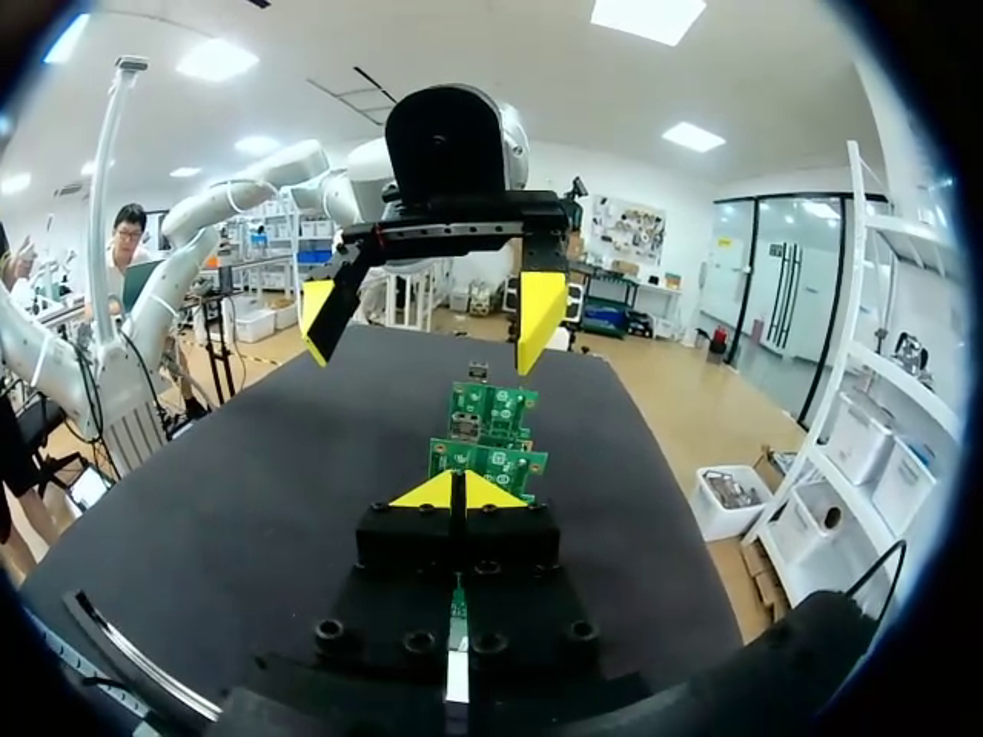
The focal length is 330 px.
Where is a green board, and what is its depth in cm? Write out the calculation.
Location: (507, 467)
Edge pixels: (430, 461), (529, 475)
Apparent span = sqrt((529 - 430)**2 + (475 - 461)**2) = 100 px
Physical span ~ 5.7 cm
Distance from the camera = focal length * physical span / apparent span = 330 * 5.7 / 100 = 18.8 cm
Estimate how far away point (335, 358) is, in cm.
62.4
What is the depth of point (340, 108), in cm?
285.4
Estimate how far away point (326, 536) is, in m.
0.245
